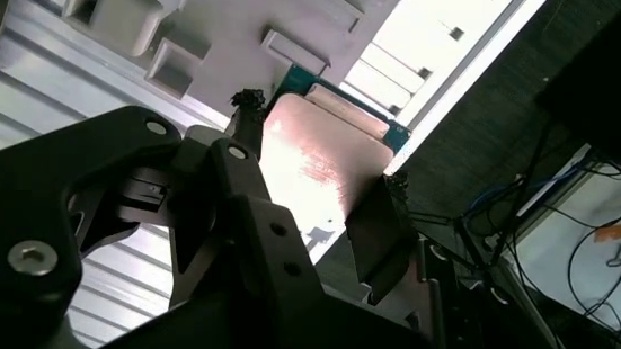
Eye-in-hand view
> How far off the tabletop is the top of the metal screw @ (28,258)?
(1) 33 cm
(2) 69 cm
1
